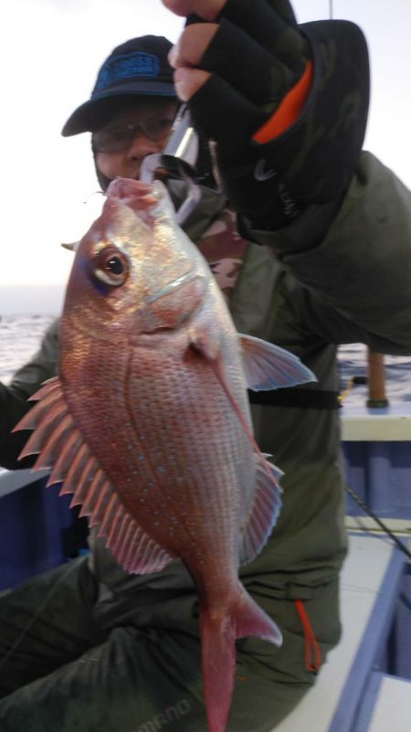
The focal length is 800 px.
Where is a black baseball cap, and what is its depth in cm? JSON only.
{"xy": [125, 81], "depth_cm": 115.2}
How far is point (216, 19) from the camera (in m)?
0.586
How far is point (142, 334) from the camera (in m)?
0.672
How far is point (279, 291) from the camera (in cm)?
91.6
